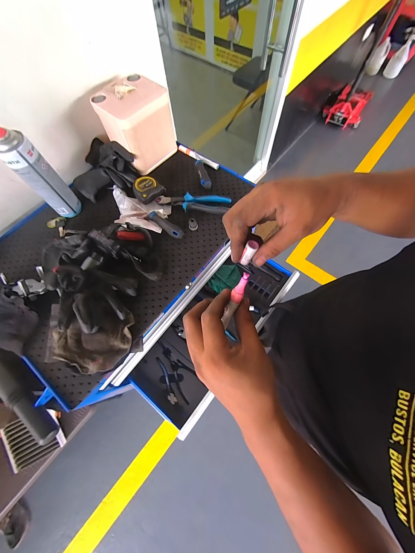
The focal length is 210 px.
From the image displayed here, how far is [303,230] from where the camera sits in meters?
0.233

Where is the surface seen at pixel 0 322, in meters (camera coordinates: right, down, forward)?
(-0.434, 0.097, 0.440)

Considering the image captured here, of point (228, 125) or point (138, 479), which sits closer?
point (138, 479)

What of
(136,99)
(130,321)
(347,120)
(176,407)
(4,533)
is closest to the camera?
(130,321)

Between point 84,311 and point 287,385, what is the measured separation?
0.403m

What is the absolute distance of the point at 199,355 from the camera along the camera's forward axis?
22.0cm

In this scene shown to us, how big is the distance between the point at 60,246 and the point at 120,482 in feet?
3.954

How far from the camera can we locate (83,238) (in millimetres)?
470

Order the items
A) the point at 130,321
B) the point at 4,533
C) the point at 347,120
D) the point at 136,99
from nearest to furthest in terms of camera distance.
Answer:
the point at 130,321 < the point at 136,99 < the point at 4,533 < the point at 347,120

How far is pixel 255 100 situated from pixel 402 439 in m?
2.456

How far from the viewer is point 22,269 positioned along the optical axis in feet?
1.684

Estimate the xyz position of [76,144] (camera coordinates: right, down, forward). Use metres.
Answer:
(-0.359, -0.363, 0.576)

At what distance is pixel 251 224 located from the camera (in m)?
0.234

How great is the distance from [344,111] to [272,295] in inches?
79.86

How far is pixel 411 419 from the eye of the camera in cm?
16.4

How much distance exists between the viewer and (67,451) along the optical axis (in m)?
1.120

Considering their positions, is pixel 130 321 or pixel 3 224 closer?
pixel 130 321

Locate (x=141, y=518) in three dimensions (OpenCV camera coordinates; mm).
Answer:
(-313, 1147, 996)

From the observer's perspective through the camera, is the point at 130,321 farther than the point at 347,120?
No

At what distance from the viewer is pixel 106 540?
0.949 meters

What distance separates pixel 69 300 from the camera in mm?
431

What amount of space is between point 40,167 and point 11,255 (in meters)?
0.243

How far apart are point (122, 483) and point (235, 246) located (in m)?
1.381
